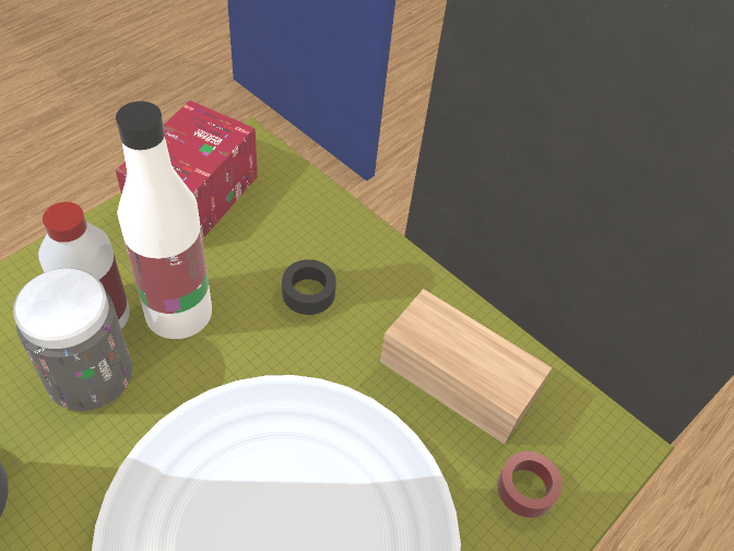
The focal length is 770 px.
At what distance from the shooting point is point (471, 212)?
4.098 feet

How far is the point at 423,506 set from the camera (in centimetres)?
59.1

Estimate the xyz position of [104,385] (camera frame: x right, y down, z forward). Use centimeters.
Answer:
(-20.9, 8.7, 61.1)

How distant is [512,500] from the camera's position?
1.965ft

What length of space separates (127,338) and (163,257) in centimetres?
12.5

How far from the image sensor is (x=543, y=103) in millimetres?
1017

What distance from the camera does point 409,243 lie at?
2.525ft

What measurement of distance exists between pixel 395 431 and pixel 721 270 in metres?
0.55

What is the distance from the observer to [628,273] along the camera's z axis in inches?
42.35

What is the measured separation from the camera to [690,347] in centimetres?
106.8

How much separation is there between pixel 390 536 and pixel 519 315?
0.77 metres

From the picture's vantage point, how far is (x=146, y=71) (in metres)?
2.26

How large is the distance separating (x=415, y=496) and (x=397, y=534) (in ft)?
0.10

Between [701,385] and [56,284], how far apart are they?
34.86 inches

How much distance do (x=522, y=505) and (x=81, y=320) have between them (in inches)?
14.12

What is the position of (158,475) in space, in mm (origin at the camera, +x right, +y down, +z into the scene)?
(-160, 153, 592)

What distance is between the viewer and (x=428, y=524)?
0.58m

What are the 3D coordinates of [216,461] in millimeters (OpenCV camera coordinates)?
(-119, 147, 610)
